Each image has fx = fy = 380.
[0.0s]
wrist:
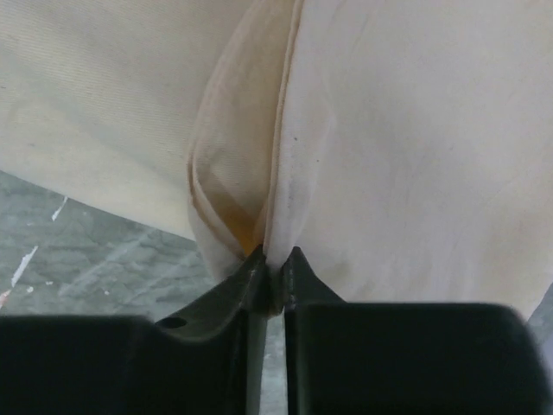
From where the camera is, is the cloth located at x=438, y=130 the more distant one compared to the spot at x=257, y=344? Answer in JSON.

{"estimate": true}

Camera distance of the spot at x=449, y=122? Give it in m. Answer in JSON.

{"estimate_m": 0.227}

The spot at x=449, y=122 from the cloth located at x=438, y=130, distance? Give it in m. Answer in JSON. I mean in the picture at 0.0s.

{"estimate_m": 0.009}

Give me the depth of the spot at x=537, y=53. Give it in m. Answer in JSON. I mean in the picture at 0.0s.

{"estimate_m": 0.222}

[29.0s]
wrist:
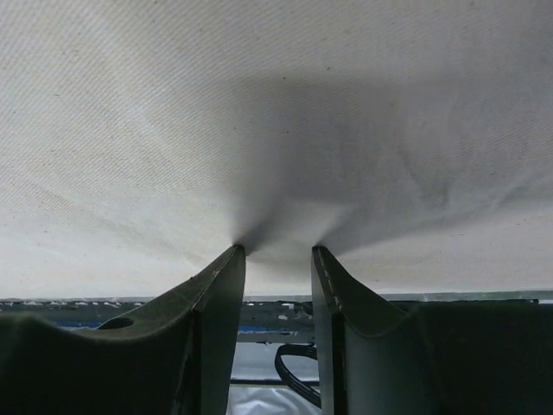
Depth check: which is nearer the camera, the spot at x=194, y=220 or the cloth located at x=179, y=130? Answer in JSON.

{"estimate": "cloth located at x=179, y=130"}

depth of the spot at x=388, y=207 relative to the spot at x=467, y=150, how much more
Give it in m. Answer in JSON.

{"estimate_m": 0.027}

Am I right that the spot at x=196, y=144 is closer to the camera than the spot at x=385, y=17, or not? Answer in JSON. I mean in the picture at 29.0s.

{"estimate": false}

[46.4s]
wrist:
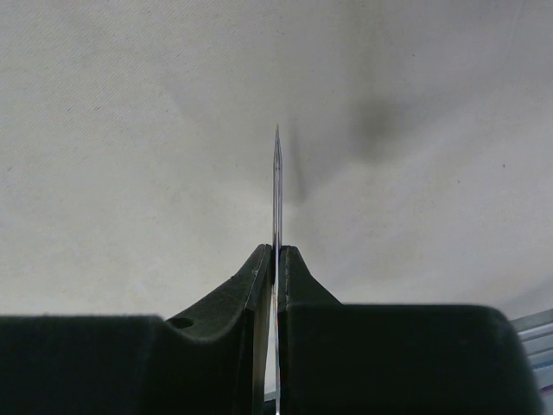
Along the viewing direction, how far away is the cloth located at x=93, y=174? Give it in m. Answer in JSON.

{"estimate_m": 0.148}

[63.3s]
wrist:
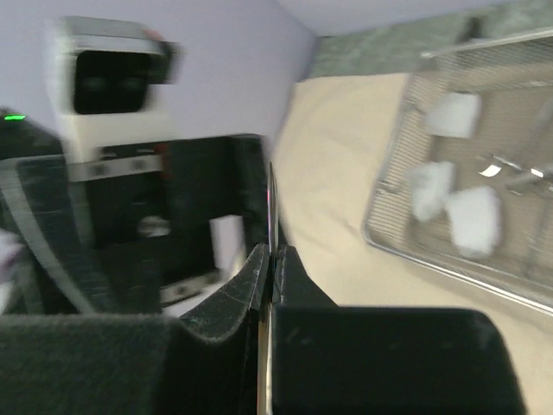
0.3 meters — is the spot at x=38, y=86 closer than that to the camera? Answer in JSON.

{"estimate": false}

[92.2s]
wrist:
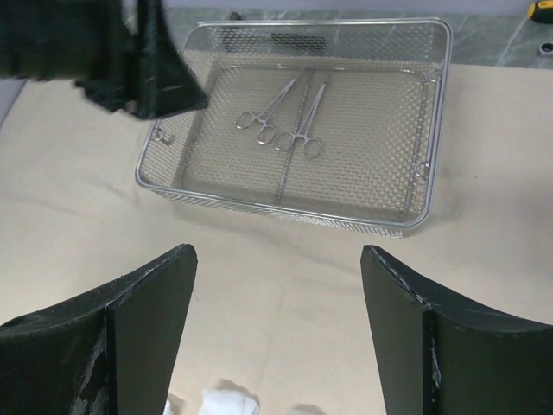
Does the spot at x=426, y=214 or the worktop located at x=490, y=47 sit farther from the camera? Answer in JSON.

{"estimate": "worktop located at x=490, y=47"}

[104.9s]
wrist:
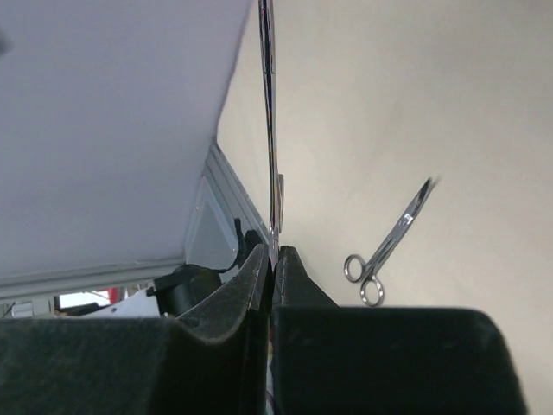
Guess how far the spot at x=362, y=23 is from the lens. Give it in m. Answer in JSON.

{"estimate_m": 0.340}

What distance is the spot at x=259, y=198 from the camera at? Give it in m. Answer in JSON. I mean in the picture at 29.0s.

{"estimate_m": 0.116}

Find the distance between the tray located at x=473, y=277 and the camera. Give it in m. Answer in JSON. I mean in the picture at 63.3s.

{"estimate_m": 0.404}

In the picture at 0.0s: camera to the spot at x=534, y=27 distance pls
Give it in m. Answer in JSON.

{"estimate_m": 0.213}

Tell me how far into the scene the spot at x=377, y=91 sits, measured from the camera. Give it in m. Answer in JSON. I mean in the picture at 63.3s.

{"estimate_m": 0.606}

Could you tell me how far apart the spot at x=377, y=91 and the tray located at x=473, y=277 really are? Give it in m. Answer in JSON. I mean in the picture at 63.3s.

{"estimate_m": 0.339}

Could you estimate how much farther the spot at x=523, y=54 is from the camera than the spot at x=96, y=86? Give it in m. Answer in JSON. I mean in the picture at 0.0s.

{"estimate_m": 0.068}

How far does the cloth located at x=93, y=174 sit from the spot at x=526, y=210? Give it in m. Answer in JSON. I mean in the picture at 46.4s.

{"estimate_m": 0.218}

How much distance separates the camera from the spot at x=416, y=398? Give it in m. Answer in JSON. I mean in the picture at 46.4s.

{"estimate_m": 0.029}

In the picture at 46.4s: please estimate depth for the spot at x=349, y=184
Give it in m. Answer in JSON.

{"estimate_m": 0.171}

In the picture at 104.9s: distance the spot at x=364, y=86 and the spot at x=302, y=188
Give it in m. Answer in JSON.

{"estimate_m": 0.137}

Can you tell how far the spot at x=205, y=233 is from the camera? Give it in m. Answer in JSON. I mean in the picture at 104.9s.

{"estimate_m": 0.691}

